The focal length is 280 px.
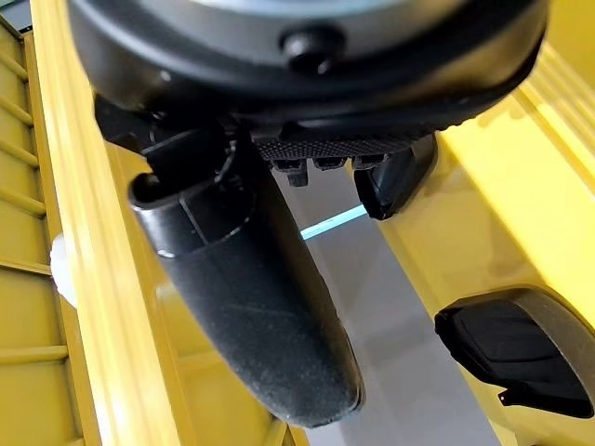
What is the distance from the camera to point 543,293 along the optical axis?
0.930 feet

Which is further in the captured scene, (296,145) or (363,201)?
(363,201)

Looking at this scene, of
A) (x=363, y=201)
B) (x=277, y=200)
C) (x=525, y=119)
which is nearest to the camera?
(x=277, y=200)

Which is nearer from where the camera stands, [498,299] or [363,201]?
[498,299]

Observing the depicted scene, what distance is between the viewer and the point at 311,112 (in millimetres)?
53

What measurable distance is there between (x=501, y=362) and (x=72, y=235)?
52.4 cm

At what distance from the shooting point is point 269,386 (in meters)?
0.070

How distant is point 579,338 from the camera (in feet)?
0.836

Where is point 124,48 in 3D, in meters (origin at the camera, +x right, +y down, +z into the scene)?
(-0.028, -0.029, 0.044)

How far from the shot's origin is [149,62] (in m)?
0.045

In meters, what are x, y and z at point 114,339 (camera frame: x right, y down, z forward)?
(-0.128, 0.076, 0.195)

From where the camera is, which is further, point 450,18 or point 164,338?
point 164,338

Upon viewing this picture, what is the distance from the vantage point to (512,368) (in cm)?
37.1

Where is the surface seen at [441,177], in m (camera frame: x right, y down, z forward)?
(0.192, -0.072, 0.375)

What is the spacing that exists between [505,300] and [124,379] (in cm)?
35.7

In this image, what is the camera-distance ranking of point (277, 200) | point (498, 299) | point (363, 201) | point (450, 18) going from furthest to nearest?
point (363, 201)
point (498, 299)
point (277, 200)
point (450, 18)

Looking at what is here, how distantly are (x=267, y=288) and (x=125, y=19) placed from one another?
0.052 m

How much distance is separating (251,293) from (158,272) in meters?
0.193

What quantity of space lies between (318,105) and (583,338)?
13.87 inches

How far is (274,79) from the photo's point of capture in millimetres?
48

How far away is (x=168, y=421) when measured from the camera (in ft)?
0.591

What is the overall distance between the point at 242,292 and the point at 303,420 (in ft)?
0.151

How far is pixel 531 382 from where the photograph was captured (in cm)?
34.1
